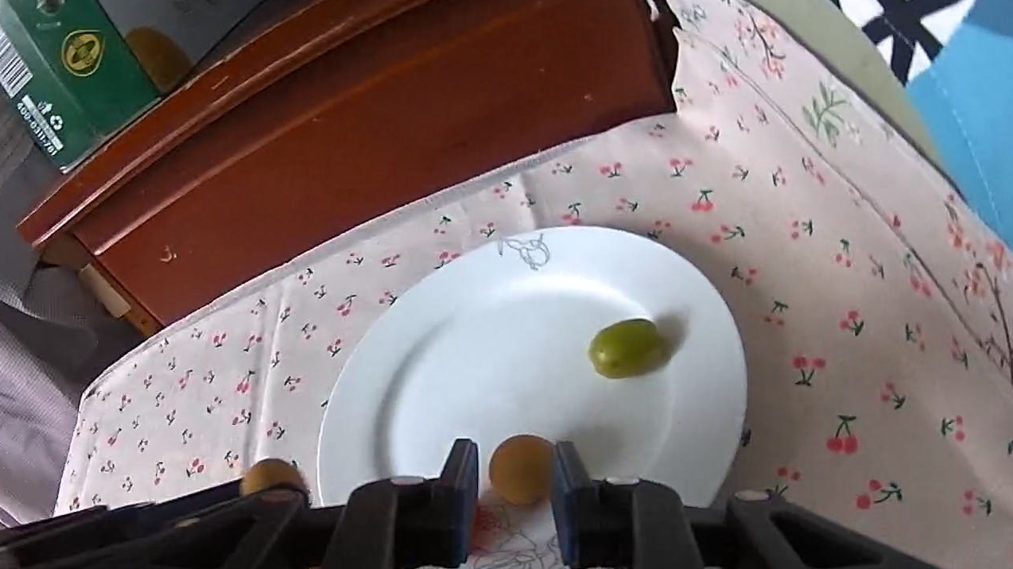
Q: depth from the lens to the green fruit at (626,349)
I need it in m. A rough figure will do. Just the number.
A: 0.24
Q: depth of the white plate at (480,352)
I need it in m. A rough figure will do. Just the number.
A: 0.30
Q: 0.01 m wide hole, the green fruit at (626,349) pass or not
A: no
